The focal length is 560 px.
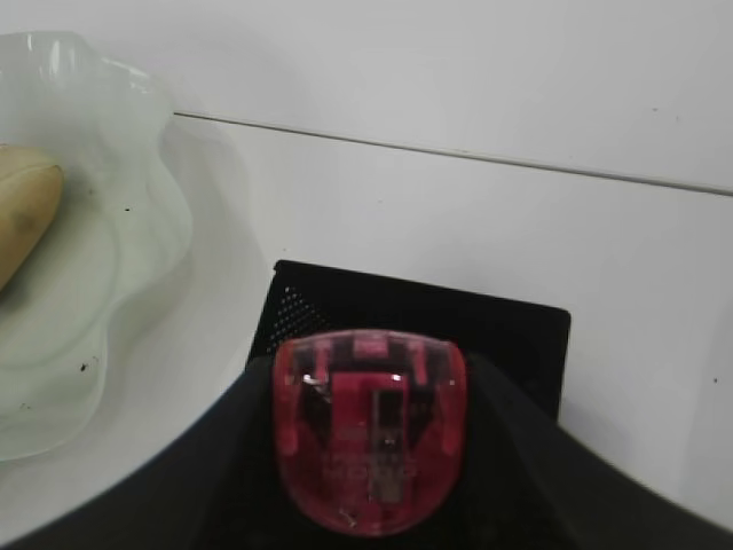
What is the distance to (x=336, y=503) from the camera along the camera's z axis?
0.10m

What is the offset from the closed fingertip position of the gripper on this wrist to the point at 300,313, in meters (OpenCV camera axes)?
(-0.016, -0.010, 0.023)

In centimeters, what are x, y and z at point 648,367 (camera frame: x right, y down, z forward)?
(10.6, 4.4, 21.5)

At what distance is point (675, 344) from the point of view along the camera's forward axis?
8.51 inches

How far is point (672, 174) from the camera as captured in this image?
238mm

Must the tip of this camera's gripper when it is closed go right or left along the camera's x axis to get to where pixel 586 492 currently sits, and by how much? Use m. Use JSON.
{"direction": "right", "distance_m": 0.028}

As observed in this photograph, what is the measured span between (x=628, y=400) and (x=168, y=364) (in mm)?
193

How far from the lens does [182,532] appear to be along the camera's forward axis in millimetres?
63

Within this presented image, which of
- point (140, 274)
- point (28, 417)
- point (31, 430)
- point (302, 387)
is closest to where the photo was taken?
point (302, 387)

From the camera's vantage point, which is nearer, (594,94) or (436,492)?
(436,492)

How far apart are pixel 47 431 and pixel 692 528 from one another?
0.22 metres

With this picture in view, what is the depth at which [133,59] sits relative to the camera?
330 mm

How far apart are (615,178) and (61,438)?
9.39 inches

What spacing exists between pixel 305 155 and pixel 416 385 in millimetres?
198

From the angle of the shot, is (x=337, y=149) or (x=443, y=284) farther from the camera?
(x=337, y=149)

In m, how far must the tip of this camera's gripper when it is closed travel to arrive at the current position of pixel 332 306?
0.03

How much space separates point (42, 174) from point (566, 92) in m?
0.25

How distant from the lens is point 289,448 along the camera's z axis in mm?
102

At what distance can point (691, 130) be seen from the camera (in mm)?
243

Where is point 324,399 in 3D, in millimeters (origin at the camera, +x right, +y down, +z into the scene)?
(-8, 26, 99)

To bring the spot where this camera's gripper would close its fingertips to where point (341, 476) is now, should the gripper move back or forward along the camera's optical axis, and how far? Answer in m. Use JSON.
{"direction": "back", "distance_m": 0.018}

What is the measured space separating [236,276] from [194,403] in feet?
0.19

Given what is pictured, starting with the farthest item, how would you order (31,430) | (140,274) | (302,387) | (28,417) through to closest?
(140,274), (28,417), (31,430), (302,387)

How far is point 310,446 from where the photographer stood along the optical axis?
102mm

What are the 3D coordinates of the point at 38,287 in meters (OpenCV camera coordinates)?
(-0.166, 0.017, 0.285)

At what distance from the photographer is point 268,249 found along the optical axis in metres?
0.27
